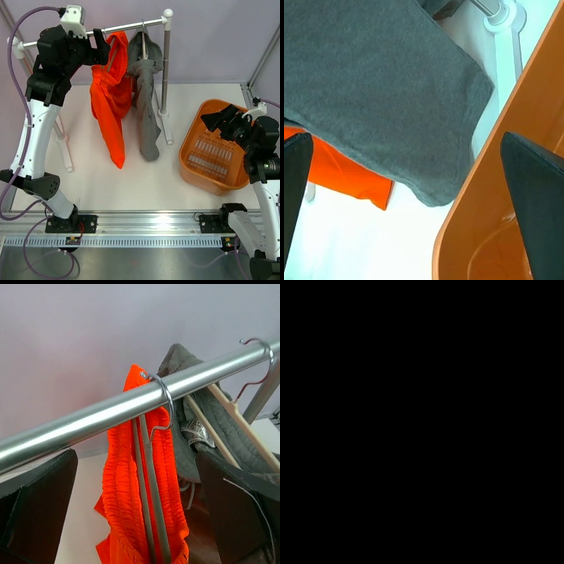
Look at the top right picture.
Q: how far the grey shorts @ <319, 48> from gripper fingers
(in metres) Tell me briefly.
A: About 0.223 meters from the grey shorts @ <319, 48>.
